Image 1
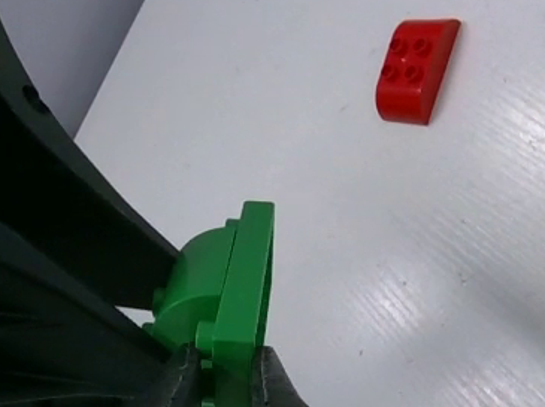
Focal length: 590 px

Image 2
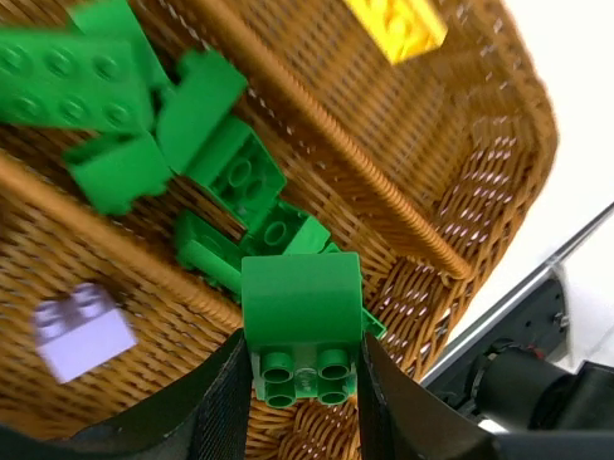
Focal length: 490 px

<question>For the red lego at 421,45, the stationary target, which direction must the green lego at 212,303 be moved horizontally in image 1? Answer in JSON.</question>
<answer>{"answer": "right"}</answer>
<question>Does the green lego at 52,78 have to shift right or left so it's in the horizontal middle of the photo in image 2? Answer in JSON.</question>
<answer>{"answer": "right"}</answer>
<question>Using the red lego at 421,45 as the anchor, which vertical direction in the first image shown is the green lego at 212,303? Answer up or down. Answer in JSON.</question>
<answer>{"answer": "down"}</answer>
